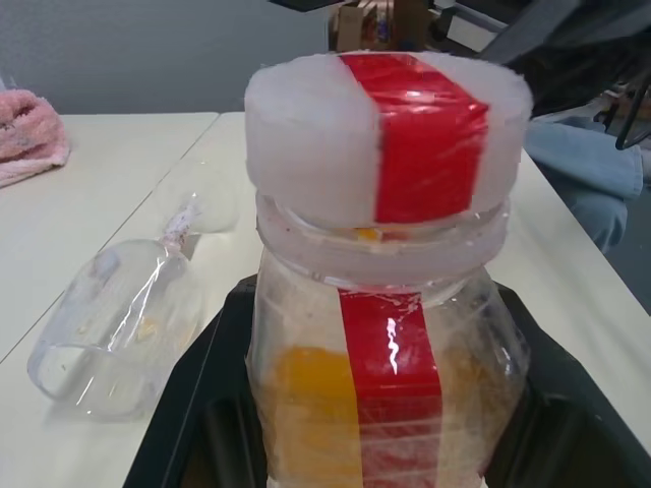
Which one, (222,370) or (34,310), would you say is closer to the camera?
(222,370)

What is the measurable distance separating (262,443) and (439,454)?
0.03 meters

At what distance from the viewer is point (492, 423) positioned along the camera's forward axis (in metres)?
0.06

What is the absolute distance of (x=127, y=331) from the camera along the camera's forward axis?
0.19m

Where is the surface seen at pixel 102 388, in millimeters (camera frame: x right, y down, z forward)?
(-116, 73, 201)

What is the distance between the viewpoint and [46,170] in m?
0.46

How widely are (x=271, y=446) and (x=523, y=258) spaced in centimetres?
29.2

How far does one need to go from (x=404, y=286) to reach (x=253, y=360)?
26 millimetres

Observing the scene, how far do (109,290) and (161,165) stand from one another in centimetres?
29.3

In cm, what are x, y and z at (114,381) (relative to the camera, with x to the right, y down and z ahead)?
(-10.9, 6.9, 20.0)

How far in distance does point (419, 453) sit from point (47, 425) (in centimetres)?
21.7

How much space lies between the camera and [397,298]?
61mm

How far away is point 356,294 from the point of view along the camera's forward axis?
62 millimetres

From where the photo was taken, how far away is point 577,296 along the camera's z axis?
271mm

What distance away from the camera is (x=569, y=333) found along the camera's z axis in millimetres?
243

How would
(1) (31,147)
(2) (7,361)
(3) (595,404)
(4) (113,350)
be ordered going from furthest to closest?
(1) (31,147)
(2) (7,361)
(4) (113,350)
(3) (595,404)

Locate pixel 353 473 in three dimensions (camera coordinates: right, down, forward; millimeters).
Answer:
(4, 36, 62)

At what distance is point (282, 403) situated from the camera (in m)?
0.06

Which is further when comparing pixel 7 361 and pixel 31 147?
pixel 31 147

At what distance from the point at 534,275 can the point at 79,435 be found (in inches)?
11.73

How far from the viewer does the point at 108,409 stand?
20.3cm

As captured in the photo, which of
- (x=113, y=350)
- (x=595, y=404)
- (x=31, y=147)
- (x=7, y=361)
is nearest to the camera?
(x=595, y=404)
